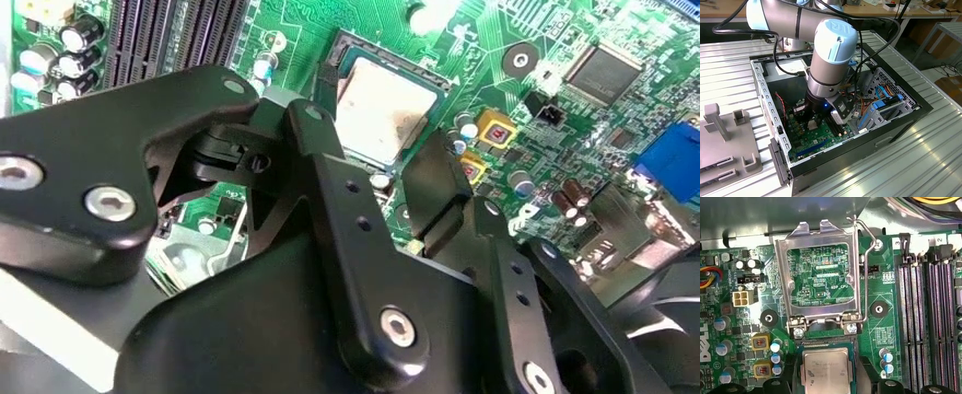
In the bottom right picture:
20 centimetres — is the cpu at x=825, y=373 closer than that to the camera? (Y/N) Y
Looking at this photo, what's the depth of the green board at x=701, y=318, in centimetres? 16.4 centimetres
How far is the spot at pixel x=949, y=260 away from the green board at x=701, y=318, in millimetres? 171 millimetres
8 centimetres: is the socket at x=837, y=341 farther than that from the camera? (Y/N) Y
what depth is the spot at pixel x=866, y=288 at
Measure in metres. 0.158 metres
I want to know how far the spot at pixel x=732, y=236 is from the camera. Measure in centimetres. 16.4 centimetres
